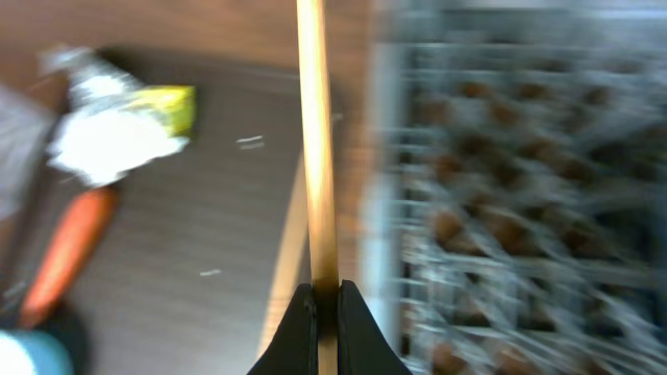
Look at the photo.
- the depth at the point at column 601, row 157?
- ~11.4 in
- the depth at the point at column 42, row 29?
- ~15.2 in
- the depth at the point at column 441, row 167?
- ~11.9 in
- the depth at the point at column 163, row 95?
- ~13.1 in
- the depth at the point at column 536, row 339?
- ~10.6 in
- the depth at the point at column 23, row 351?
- ~10.8 in
